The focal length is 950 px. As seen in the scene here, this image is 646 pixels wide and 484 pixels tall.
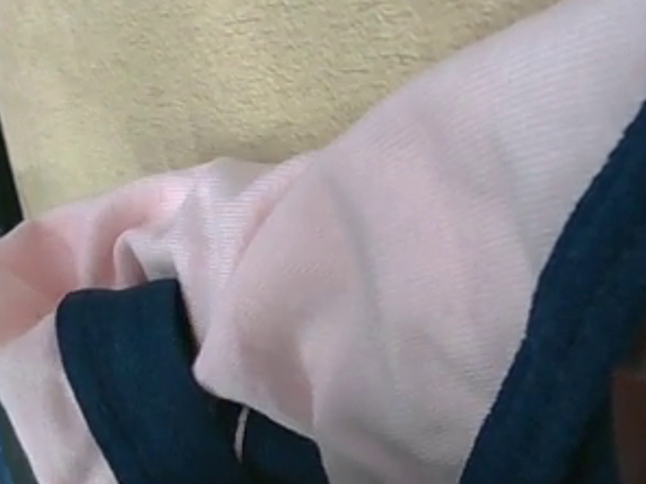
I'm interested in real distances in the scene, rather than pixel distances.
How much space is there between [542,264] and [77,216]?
0.081 meters

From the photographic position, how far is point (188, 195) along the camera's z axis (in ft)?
0.404

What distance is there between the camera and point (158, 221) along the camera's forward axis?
13.0 cm

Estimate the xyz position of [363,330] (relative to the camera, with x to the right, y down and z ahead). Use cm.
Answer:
(0.4, 0.9, 9.8)

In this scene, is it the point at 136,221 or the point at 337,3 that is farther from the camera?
the point at 136,221

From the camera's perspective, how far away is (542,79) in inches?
3.03

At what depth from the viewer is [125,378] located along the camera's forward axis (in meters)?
0.118

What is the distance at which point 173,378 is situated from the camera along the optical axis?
0.118 meters

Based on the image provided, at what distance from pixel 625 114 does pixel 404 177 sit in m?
0.024

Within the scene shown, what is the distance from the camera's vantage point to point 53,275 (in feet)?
0.456

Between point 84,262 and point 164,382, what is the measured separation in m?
0.029

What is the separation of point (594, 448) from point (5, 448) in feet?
0.799

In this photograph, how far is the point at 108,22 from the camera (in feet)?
0.503

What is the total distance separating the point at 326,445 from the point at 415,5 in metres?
0.048

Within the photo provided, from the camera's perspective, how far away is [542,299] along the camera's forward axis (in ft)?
0.256

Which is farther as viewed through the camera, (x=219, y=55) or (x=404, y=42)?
(x=219, y=55)

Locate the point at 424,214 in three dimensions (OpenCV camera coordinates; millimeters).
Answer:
(9, -2, 89)

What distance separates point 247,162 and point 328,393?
39 millimetres

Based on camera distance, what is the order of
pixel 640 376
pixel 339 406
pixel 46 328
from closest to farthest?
pixel 640 376 < pixel 339 406 < pixel 46 328

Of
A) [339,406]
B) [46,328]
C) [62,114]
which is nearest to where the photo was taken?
[339,406]

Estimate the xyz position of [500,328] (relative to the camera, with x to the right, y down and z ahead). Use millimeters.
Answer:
(15, 8, 85)

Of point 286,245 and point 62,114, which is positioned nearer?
point 286,245

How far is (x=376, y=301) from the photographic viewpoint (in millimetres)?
96
